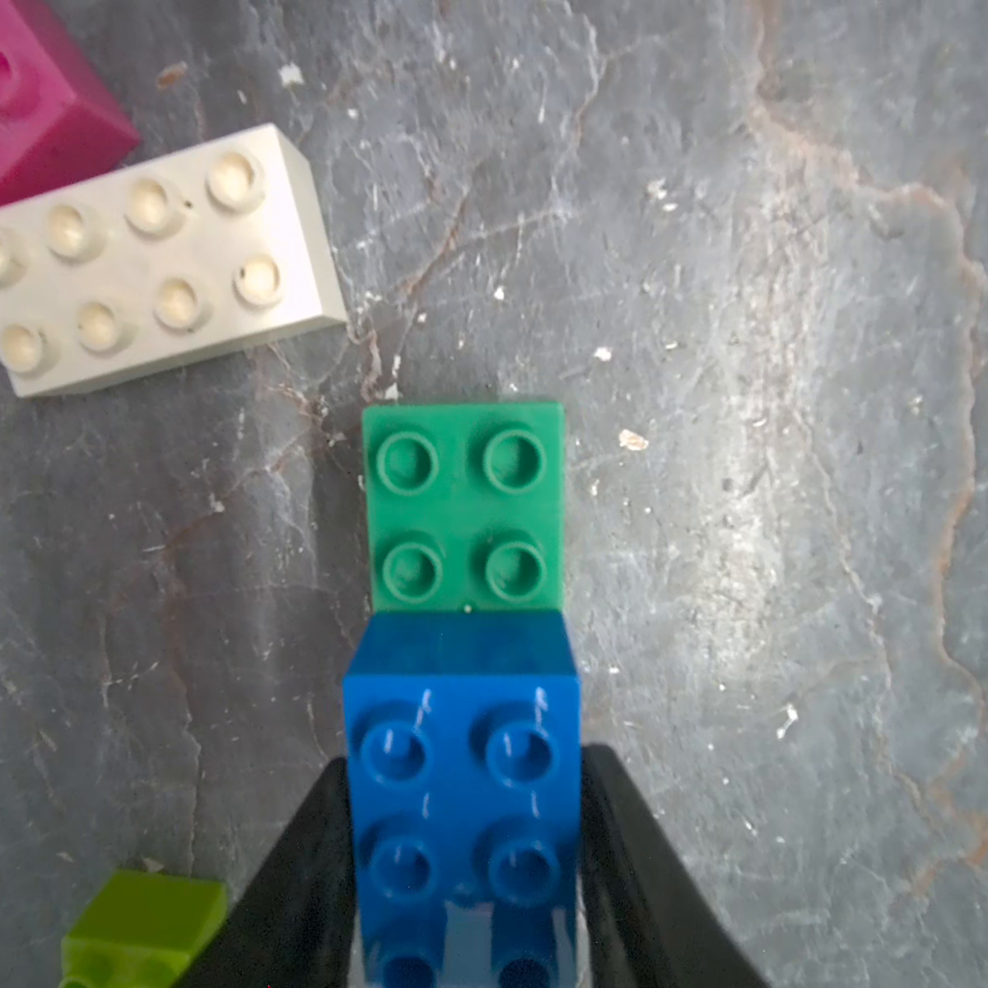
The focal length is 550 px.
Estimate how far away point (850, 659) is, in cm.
13.0
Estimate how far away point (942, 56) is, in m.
0.107
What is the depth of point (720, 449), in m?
0.122
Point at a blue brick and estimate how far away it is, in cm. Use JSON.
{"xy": [463, 687], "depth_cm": 7.6}
